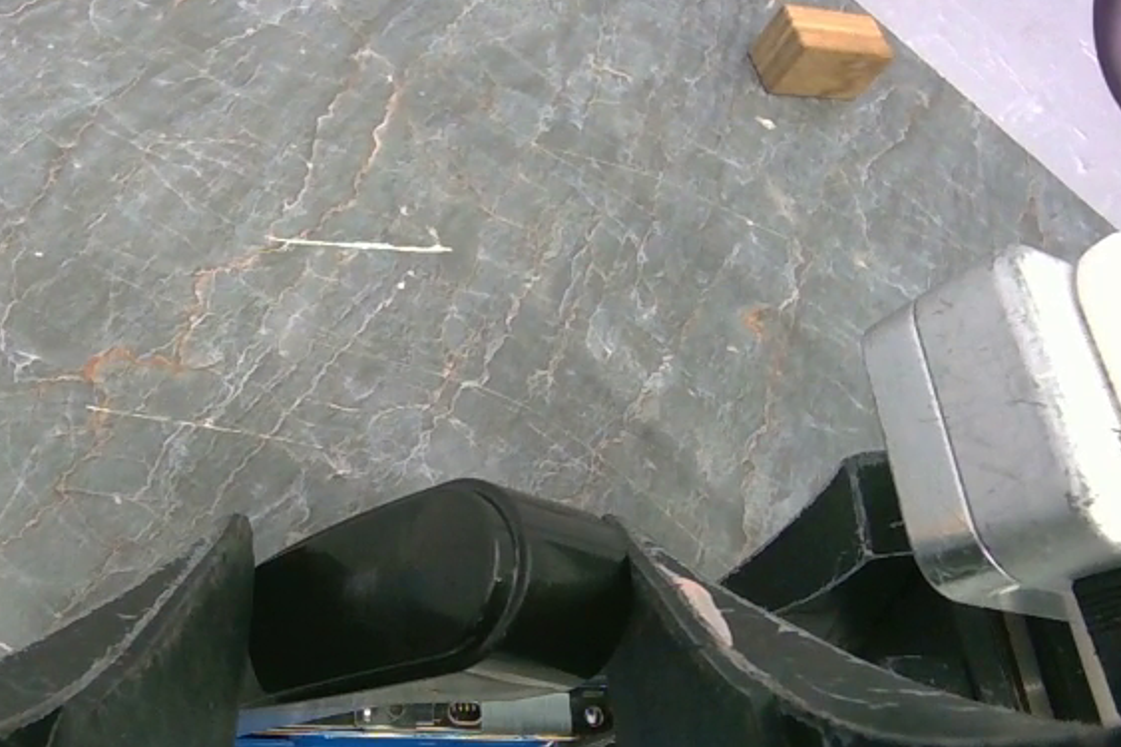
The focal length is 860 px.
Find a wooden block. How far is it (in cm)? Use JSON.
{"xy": [819, 50], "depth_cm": 41.3}
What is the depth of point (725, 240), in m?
0.376
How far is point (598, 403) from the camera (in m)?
0.318
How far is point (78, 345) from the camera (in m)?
0.268
